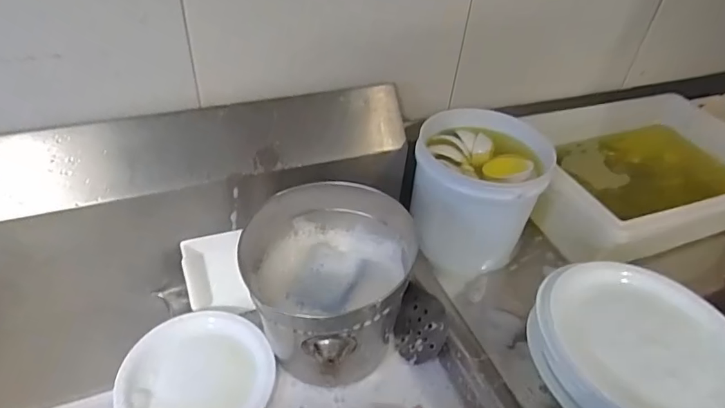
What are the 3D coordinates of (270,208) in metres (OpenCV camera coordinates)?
(-0.115, 0.006, 0.599)

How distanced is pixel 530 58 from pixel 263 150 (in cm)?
49.9

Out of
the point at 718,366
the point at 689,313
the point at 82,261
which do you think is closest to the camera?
the point at 718,366

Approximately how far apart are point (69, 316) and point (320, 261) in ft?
1.369

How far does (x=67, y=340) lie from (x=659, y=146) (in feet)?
3.517

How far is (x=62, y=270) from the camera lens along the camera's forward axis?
669 millimetres

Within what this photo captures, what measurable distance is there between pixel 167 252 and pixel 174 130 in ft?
0.646

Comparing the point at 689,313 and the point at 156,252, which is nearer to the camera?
the point at 689,313

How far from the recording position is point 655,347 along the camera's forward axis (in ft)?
1.788

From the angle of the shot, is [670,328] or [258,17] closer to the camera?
[670,328]

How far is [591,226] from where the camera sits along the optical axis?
0.685 meters

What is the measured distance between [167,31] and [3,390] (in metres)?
0.619

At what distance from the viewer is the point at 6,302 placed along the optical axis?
0.674 metres

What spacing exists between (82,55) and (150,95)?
0.277ft

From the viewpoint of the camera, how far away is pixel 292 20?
66.6 centimetres

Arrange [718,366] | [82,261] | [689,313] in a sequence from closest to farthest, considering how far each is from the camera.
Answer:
[718,366], [689,313], [82,261]

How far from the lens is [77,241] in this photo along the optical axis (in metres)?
0.645

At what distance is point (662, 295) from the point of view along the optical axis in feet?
1.975

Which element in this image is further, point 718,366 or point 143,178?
point 143,178

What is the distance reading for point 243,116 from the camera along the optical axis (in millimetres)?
648

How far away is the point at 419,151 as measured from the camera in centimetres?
70.3

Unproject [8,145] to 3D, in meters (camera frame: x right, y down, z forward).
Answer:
(-0.421, -0.070, 0.572)

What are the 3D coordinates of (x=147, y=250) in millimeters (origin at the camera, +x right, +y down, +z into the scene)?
(-316, 69, 708)
